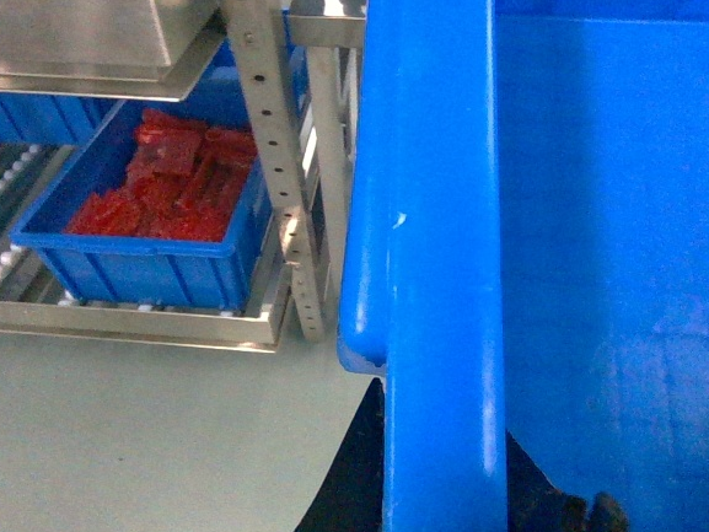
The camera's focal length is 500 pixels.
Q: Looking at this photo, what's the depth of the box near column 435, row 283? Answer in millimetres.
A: 67 millimetres
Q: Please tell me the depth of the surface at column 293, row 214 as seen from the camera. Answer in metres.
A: 0.796 metres
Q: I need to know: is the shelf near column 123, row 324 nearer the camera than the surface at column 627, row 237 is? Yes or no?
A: No
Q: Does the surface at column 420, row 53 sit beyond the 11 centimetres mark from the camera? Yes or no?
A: No
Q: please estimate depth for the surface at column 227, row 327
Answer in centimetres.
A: 85.2 centimetres
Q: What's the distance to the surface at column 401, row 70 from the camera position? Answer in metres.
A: 0.076 metres
